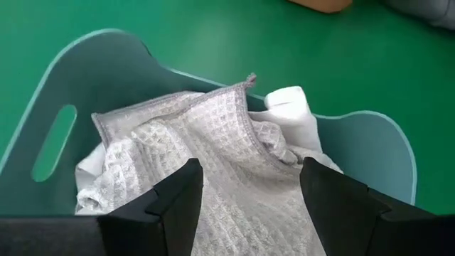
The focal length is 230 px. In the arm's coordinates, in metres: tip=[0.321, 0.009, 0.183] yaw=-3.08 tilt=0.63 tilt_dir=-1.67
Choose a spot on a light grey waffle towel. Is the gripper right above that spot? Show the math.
Light grey waffle towel: pixel (212, 156)
Where the gripper would land: (235, 178)
Gap right in the picture ≈ -0.016 m
Gap up in the picture ≈ 0.016 m
Picture right, in the arm's axes = (cos(yaw), sin(yaw)) = (cos(-3.08), sin(-3.08)) = (-0.998, -0.062)
Picture up, in the arm's axes = (-sin(yaw), cos(yaw)) = (0.062, -0.998)
Move = gap right * picture right + gap up * picture up = -0.016 * (-0.998, -0.062) + 0.016 * (0.062, -0.998) = (0.017, -0.015) m
Target = tip + move = (0.321, 0.009) + (0.017, -0.015) = (0.338, -0.006) m
Length of the move = sqrt(0.017^2 + (-0.015)^2) = 0.023 m
Lined up (within 0.02 m)? 0.023 >= 0.02, so no
